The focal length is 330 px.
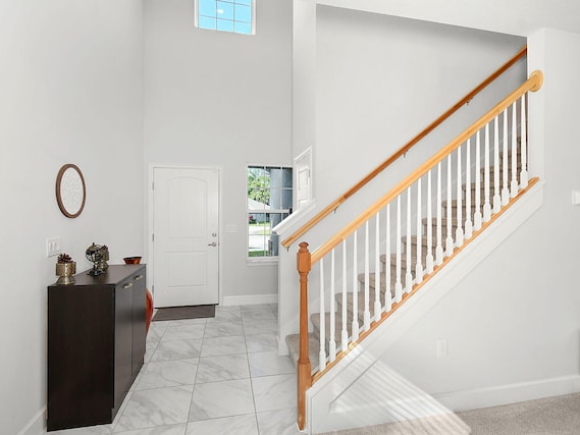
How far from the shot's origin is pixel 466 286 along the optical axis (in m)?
2.28

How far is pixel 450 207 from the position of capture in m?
2.33

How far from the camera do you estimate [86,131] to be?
9.12 feet

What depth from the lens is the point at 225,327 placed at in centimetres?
404

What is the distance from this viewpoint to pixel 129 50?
4030mm

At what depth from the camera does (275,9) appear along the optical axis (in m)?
5.20

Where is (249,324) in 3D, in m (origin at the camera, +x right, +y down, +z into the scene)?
(-0.52, 1.35, 4.16)

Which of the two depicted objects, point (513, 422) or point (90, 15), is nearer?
point (513, 422)

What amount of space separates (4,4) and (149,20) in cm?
343

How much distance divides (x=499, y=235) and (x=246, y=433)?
85.1 inches

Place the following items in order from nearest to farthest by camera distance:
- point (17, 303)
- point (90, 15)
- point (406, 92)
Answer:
1. point (17, 303)
2. point (90, 15)
3. point (406, 92)

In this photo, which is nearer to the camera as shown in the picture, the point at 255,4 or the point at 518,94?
the point at 518,94

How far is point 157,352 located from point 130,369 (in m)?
0.81

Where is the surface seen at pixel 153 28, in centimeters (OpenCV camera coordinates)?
(-198, -274, 474)

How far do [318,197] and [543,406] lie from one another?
2.34m

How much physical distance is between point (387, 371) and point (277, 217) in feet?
11.2

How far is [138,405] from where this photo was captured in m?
2.37

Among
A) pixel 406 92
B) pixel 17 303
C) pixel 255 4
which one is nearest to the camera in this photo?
pixel 17 303

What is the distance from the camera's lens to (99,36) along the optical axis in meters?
3.09

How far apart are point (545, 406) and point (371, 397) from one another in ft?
4.23

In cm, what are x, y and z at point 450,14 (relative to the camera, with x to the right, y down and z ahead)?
(118, -149, 243)

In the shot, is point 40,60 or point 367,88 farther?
point 367,88

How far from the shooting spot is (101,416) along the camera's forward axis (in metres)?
2.11
